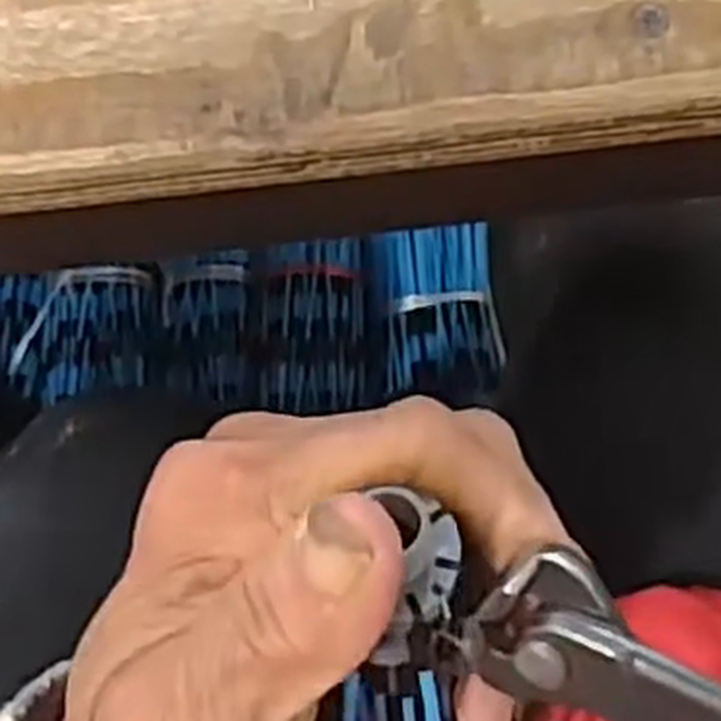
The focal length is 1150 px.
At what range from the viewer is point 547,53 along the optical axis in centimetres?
23.9

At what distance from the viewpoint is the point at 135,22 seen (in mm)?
254

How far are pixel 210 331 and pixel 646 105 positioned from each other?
29.88 inches

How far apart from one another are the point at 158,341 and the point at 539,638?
0.81 m

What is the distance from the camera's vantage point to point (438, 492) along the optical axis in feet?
0.66

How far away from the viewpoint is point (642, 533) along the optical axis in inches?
13.49

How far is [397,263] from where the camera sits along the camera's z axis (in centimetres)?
96.5

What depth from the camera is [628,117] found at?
0.781ft

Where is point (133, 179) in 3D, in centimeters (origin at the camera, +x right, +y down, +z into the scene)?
(-4.7, -3.8, 24.8)

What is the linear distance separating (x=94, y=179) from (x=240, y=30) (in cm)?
4.5

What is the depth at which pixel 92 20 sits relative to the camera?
0.25 meters

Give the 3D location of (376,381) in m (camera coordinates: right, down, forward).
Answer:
(0.015, 0.017, 0.961)

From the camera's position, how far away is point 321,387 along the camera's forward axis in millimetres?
945

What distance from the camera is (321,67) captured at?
0.24 meters

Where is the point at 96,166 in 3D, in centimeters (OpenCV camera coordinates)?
(-5.4, -4.1, 24.6)

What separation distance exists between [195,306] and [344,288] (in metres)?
0.13

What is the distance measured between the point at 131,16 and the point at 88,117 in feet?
0.08
